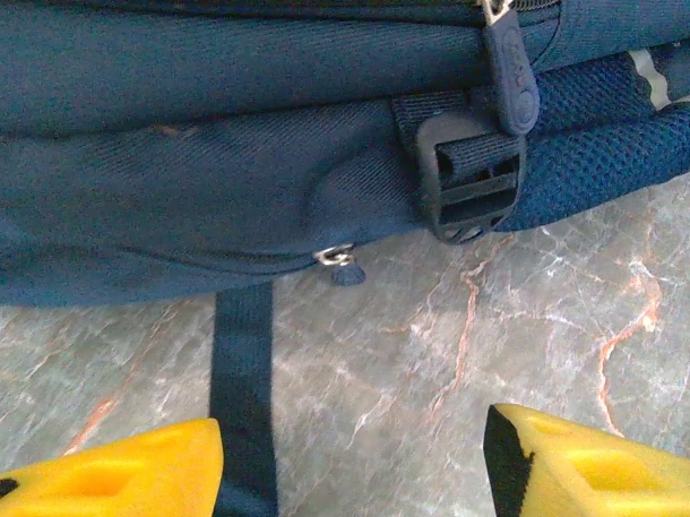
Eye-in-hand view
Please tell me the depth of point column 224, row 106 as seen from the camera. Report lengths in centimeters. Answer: Close to 10.3 cm.
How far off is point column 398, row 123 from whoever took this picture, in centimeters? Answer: About 12.0 cm.
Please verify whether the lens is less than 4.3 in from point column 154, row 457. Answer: yes
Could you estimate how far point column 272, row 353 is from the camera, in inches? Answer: Point column 272, row 353 sits about 7.1 in away.
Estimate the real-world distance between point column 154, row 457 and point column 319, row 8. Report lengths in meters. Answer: Roughly 0.093 m.
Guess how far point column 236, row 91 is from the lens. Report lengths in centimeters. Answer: Around 10.0 cm.
